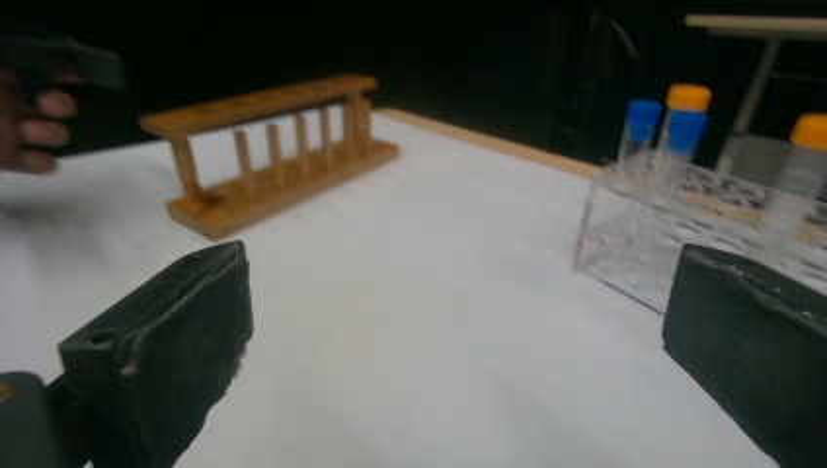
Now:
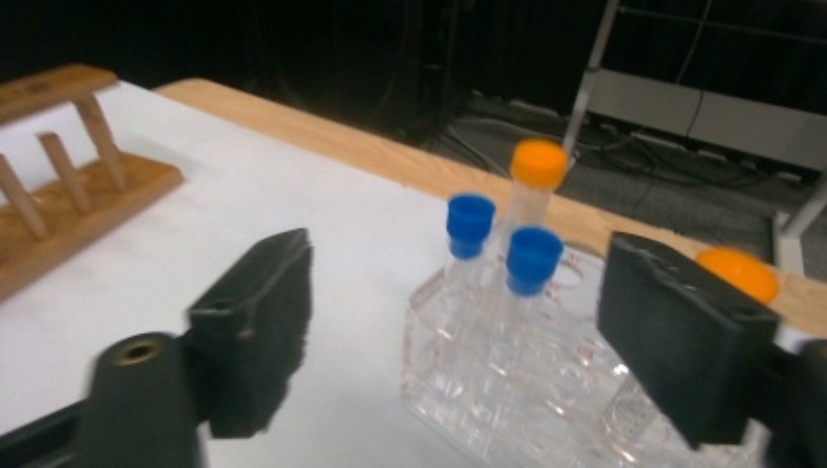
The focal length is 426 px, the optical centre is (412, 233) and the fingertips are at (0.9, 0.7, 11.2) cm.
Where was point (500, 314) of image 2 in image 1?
[668, 175]
